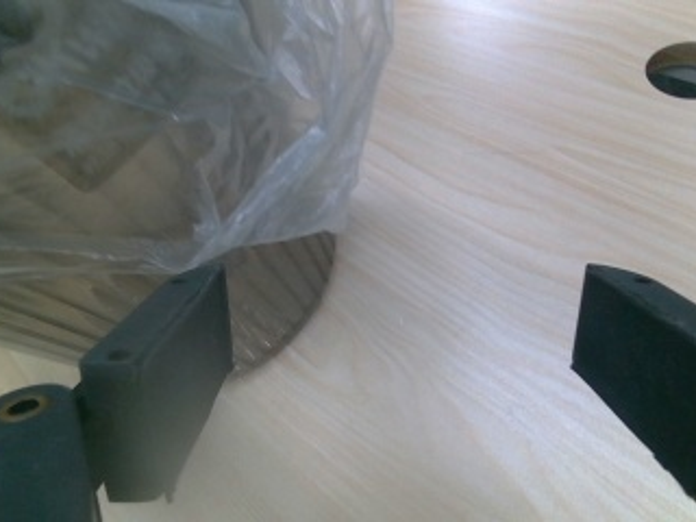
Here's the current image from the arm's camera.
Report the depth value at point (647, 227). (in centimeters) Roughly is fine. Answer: 25 centimeters
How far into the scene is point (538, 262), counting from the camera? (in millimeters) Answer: 254 millimeters
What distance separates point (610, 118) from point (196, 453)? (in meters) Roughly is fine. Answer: 0.31 meters
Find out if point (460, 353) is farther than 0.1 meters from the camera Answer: yes
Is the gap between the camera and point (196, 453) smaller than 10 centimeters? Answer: no
